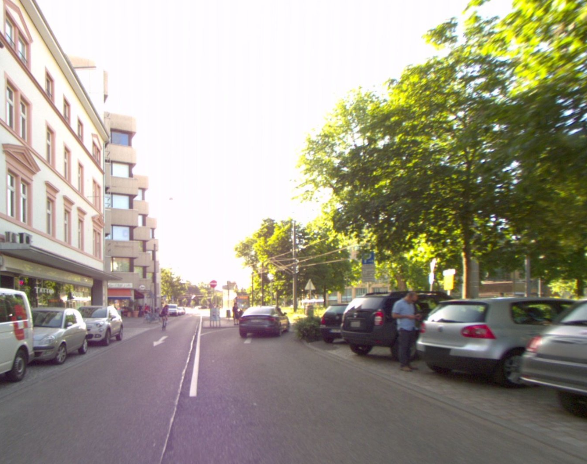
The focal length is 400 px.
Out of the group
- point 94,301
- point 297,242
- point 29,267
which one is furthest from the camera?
point 297,242

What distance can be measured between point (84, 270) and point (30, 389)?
1567 centimetres

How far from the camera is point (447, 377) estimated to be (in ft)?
26.8

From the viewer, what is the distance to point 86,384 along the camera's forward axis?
7.37m

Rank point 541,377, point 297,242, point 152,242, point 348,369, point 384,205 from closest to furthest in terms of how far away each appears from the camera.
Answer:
1. point 541,377
2. point 348,369
3. point 384,205
4. point 297,242
5. point 152,242

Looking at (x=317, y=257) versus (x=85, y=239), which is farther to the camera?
(x=317, y=257)

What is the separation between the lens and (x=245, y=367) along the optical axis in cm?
981

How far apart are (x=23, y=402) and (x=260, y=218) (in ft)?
201

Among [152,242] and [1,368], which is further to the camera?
[152,242]

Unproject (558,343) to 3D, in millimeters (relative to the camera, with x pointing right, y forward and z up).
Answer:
(3077, 5652, -1403)

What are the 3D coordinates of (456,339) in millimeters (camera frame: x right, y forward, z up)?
(2589, 7330, -1822)

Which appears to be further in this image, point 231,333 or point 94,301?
point 94,301

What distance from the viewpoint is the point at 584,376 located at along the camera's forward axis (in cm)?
526

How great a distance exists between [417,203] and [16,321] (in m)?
10.2

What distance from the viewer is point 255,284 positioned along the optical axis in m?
71.2

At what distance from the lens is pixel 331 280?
210 ft

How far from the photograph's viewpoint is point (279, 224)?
58029 mm

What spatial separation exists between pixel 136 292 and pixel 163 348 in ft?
126

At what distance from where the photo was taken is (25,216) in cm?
1678

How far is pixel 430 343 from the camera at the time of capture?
8009 mm

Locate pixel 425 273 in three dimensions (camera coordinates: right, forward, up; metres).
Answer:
(13.28, 47.74, -4.77)

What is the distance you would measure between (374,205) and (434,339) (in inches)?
231

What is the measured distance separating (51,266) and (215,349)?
431 inches
